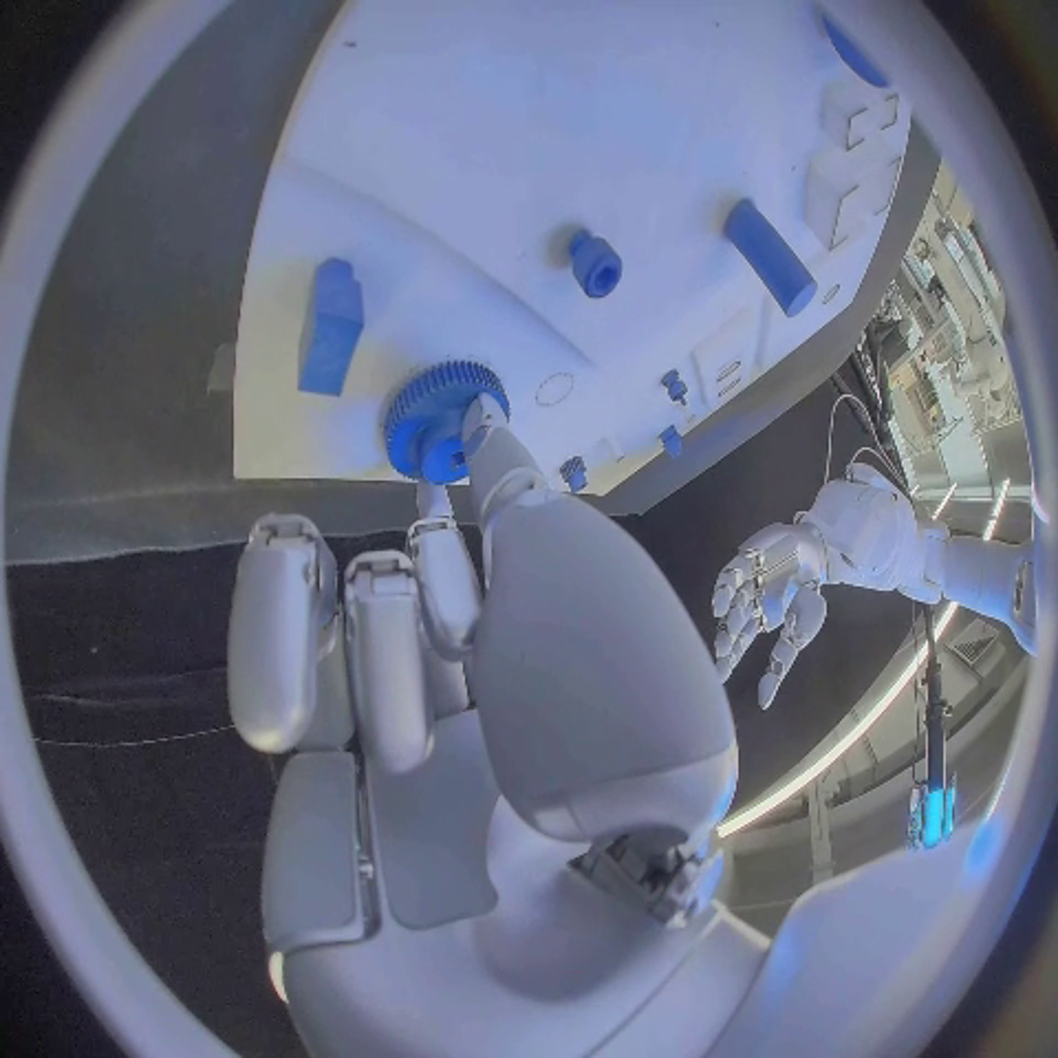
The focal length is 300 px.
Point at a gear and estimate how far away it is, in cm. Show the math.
Position in the image: (448, 422)
Endpoints: (404, 475), (476, 362)
Apparent size = √((476 - 404)² + (475 - 362)²) = 134 px
True size ≈ 5.5 cm
Depth = focal length · true size / apparent size = 300 · 5.5 / 134 = 12.3 cm
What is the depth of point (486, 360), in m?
0.122
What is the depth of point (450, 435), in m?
0.120
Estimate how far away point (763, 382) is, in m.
0.286
